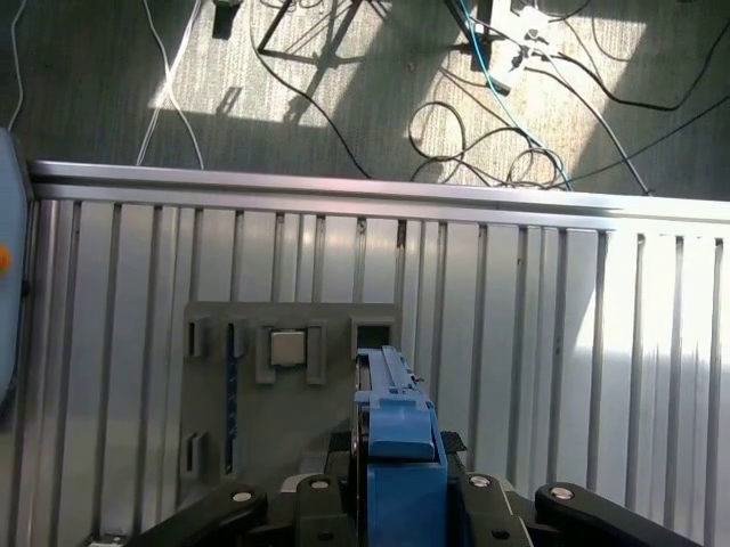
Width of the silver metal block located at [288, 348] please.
Close to 3 centimeters.

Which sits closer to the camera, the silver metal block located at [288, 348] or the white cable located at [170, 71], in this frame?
The silver metal block is nearer.

